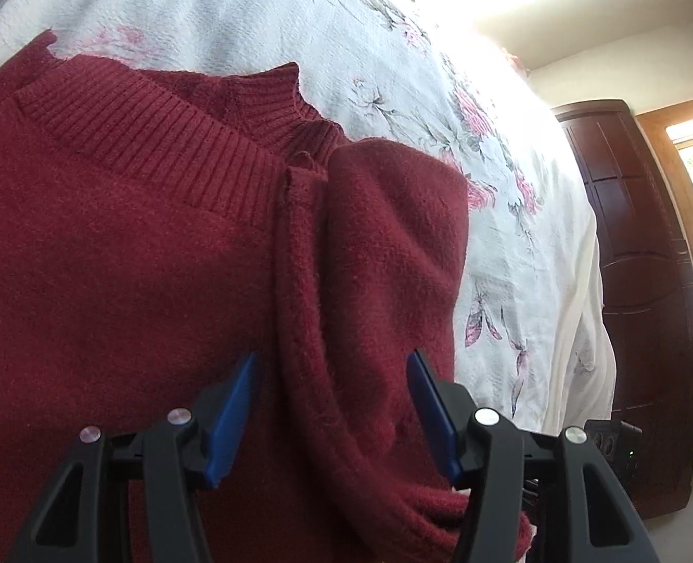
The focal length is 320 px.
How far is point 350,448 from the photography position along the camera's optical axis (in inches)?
4.19

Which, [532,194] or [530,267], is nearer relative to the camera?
[530,267]

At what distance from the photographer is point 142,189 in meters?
0.117

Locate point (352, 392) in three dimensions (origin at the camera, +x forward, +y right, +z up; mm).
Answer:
(120, 3, -43)

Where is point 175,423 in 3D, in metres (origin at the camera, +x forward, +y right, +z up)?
(0.068, -0.044, -0.037)

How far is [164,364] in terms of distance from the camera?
105 mm

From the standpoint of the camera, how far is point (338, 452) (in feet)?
0.343

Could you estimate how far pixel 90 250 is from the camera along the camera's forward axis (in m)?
0.094

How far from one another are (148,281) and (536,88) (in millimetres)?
1999

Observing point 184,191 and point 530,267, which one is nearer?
point 184,191

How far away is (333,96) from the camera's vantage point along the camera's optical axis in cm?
26.1

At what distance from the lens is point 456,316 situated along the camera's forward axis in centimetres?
30.5

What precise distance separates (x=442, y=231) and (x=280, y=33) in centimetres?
24.6

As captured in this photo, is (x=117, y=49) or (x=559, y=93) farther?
(x=559, y=93)

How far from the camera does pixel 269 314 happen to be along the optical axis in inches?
5.50

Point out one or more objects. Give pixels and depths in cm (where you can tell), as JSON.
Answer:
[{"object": "floral bedspread", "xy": [280, 15], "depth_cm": 23.6}, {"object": "dark wooden cabinet", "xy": [644, 275]}, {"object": "red sweater", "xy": [98, 275], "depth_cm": 9.5}]

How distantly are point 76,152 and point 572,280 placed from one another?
2.844ft

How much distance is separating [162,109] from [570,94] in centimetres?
186.5
